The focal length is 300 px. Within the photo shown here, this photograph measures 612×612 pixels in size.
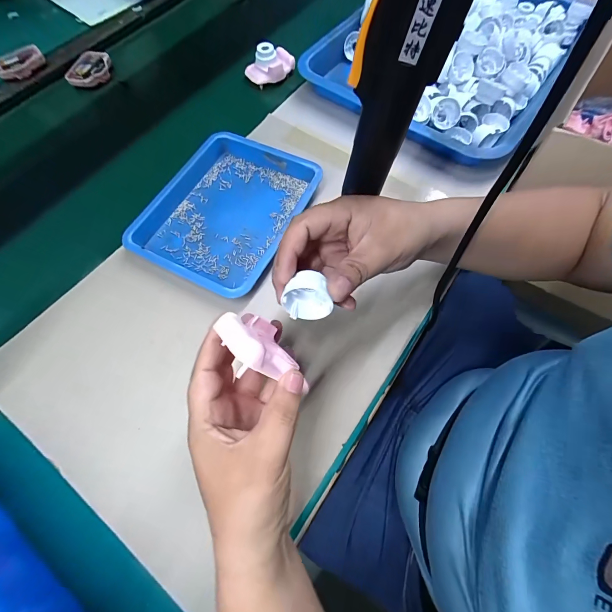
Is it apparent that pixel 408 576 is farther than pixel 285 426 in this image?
Yes

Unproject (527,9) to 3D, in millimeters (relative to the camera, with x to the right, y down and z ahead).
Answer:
(375, -503, 508)

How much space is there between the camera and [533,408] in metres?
0.245

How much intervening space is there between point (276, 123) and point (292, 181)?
4.92 inches

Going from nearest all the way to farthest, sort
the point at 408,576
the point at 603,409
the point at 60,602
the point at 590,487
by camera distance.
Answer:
the point at 590,487
the point at 603,409
the point at 60,602
the point at 408,576

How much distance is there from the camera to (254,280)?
0.330m

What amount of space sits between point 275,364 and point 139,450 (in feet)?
0.634

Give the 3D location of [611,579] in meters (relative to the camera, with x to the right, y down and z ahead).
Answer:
(0.140, 0.125, 0.137)

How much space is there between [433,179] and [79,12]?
815mm

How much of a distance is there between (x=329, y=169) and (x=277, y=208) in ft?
0.325

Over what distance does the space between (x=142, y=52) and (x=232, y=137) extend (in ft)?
2.073

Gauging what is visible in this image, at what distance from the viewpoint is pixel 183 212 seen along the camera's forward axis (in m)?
0.393

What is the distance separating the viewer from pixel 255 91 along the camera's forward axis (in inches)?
20.61

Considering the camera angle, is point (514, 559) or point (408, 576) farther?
point (408, 576)

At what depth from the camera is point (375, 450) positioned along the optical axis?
0.395m

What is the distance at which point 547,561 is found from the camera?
16.5cm

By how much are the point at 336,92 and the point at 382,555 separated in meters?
0.609

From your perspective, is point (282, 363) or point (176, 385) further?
point (176, 385)

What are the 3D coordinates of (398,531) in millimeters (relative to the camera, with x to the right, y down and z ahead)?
(108, 266, 353)

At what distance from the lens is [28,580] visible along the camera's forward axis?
8.91 inches

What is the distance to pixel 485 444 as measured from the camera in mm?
270

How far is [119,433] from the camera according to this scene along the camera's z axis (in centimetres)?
29.2

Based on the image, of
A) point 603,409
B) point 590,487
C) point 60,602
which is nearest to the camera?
point 590,487
